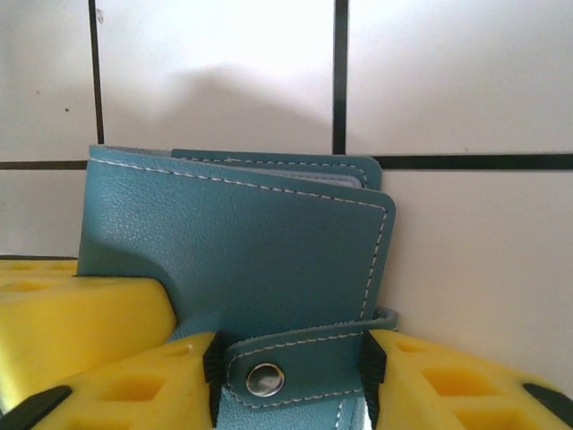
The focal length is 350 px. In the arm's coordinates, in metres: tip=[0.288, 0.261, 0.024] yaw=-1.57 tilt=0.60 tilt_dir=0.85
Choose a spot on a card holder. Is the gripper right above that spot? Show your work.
Card holder: at (242, 251)
Going straight down, the gripper lands at: (294, 349)
Gap right in the picture ~ -0.010 m
Gap up in the picture ~ 0.027 m
Picture right, in the arm's axes = (cos(yaw), sin(yaw)) = (cos(-1.57), sin(-1.57)) = (0.001, -1.000)
Picture up, in the arm's axes = (-sin(yaw), cos(yaw)) = (1.000, 0.001)
Move = gap right * picture right + gap up * picture up = -0.010 * (0.001, -1.000) + 0.027 * (1.000, 0.001) = (0.027, 0.010) m
Goal = tip + move = (0.288, 0.261) + (0.027, 0.010) = (0.315, 0.271) m
Distance to move = sqrt(0.027**2 + 0.010**2) = 0.029 m
Lined up (within 0.02 m)? 0.029 >= 0.02, so no
